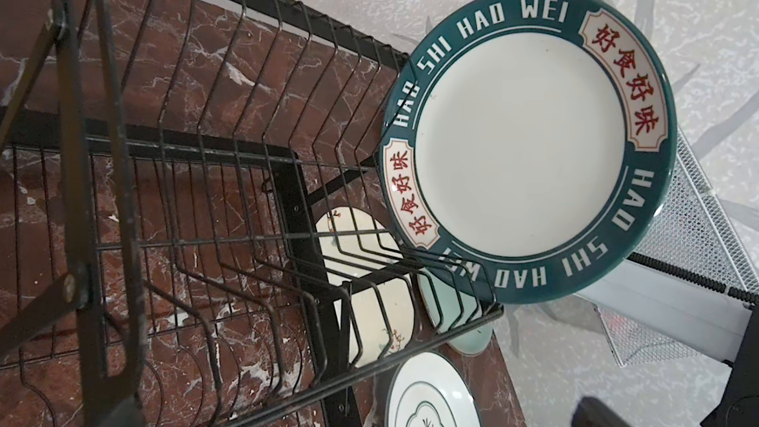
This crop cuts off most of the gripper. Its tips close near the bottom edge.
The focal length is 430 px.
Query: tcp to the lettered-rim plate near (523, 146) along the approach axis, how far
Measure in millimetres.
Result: 217 mm
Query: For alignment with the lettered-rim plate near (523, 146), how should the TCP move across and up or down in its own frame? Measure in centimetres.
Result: 11.7 cm right; 3.2 cm down
